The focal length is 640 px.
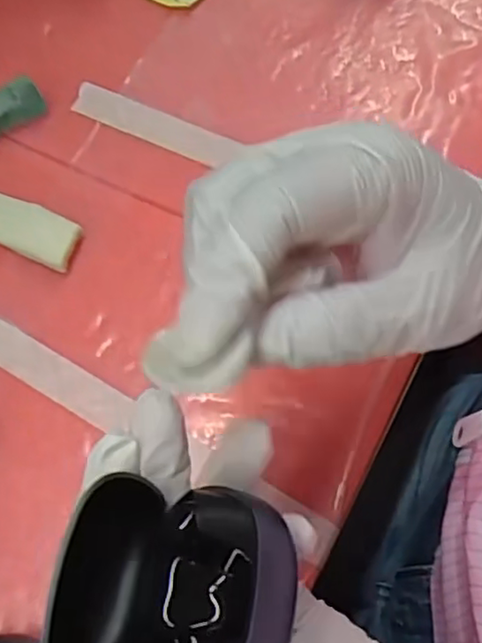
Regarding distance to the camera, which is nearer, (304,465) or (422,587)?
(304,465)

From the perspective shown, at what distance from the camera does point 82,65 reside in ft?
1.211

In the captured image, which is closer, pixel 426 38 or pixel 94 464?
pixel 94 464

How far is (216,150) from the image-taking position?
0.345 meters

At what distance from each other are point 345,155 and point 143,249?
0.175 metres

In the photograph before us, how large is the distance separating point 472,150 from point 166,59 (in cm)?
17.2

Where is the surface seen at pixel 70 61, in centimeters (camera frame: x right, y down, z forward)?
(-9.2, -13.9, 37.0)

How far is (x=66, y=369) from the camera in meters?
0.301

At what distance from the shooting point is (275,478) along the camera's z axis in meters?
0.275

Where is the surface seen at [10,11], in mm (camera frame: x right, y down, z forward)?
(-128, -171, 386)

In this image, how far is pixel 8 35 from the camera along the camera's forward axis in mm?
380

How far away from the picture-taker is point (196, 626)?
0.520ft

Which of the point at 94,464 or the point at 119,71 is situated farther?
the point at 119,71

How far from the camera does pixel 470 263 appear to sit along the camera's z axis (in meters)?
0.180

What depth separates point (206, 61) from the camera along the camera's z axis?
36.1 cm

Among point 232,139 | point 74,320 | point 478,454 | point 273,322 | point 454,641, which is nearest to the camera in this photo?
point 273,322

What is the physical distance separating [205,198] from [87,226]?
0.168m

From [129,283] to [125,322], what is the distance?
2.0 centimetres

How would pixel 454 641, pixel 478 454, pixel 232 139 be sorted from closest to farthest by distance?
pixel 478 454, pixel 454 641, pixel 232 139

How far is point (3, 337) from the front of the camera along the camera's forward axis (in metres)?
0.309

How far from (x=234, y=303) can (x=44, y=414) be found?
173 millimetres

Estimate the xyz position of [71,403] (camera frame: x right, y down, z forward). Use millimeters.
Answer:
(-77, 38, 295)

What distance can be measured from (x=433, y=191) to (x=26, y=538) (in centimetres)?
21.8
